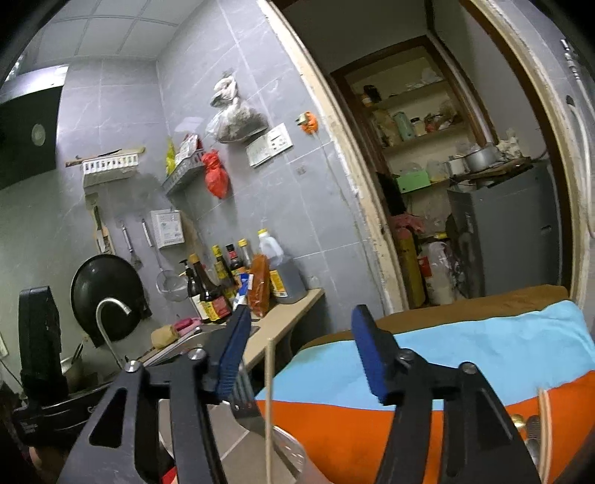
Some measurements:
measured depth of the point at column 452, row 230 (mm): 1281
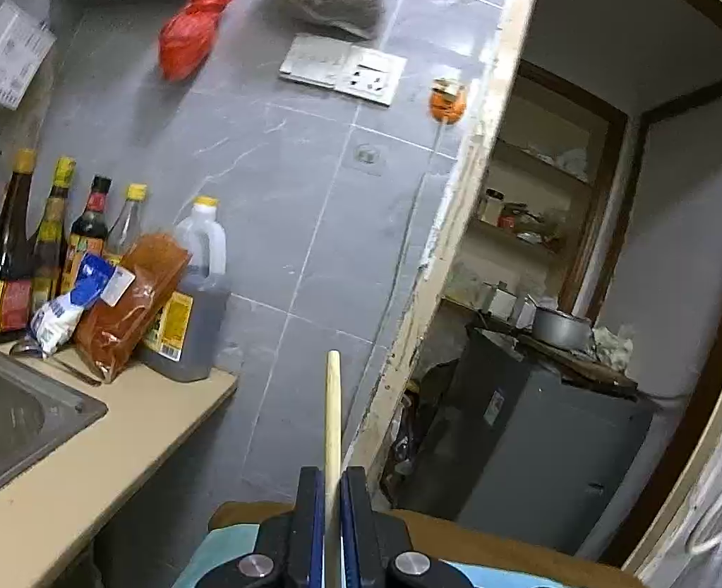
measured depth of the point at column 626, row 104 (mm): 1700
